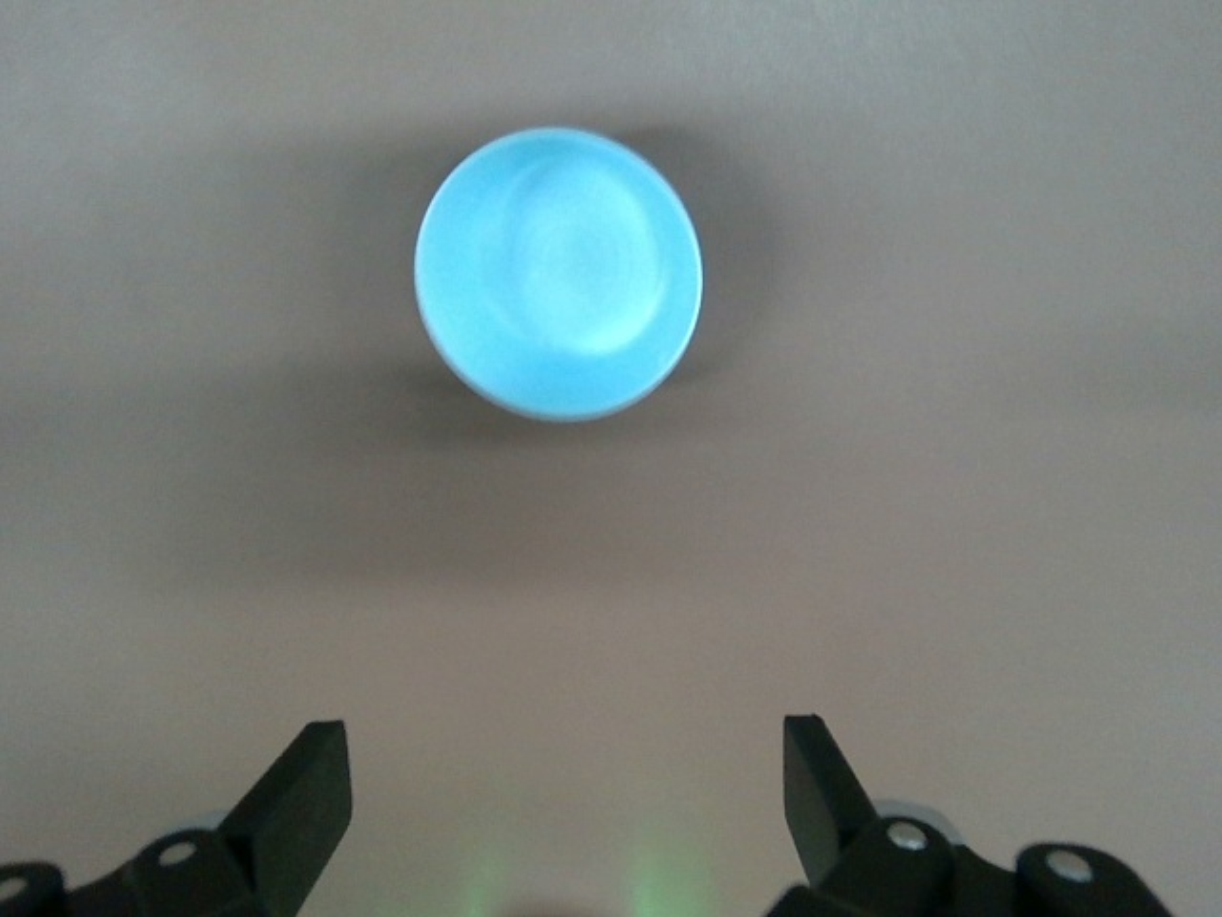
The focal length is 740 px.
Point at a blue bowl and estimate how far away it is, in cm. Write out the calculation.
Pixel: (558, 249)
Endpoints: (558, 128), (558, 419)
Span in pixels = 419 − 128 = 291 px
Real span ≈ 12.7 cm
Distance from the camera = focal length × real span ÷ span in pixels = 740 × 12.7 ÷ 291 = 32.3 cm
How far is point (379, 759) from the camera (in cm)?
51.6
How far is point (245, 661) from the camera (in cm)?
48.4
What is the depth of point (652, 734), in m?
0.48
